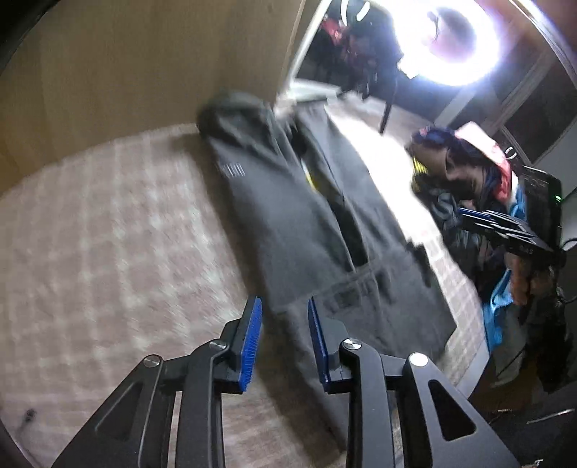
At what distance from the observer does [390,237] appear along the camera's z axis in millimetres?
284

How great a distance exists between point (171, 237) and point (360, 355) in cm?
22.3

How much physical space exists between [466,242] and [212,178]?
48.8 cm

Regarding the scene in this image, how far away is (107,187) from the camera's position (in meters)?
0.216

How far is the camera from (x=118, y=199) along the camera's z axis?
216mm

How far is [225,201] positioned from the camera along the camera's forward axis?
0.868 feet

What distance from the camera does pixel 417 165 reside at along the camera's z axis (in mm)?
475

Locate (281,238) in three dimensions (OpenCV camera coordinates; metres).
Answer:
(-0.005, -0.003, 0.230)

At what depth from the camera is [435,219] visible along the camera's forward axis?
0.393 m

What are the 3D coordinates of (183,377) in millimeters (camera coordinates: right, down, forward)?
(-36, 48, 62)

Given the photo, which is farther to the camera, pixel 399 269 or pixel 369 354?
pixel 399 269

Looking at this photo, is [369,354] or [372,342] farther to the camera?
[372,342]

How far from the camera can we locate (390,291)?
0.240m

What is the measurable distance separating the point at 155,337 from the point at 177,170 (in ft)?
0.688

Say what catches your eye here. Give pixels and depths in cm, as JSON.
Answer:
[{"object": "checked pink bed cover", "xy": [108, 234], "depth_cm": 19.6}]

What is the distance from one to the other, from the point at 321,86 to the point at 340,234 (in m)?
0.485

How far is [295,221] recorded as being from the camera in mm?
242

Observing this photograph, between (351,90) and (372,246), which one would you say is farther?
(351,90)
